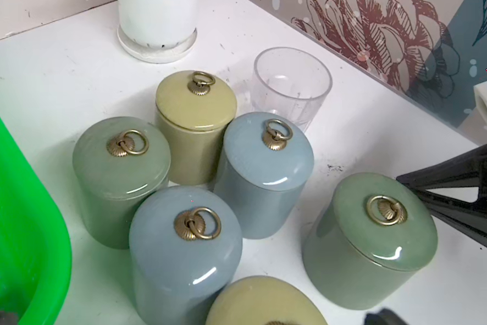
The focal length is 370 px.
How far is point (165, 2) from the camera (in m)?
0.454
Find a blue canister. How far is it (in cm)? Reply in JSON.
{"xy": [265, 168], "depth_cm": 30.2}
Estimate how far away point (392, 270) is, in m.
0.264
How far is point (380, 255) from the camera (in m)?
0.263
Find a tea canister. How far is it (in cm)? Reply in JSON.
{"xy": [184, 237], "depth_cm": 24.9}
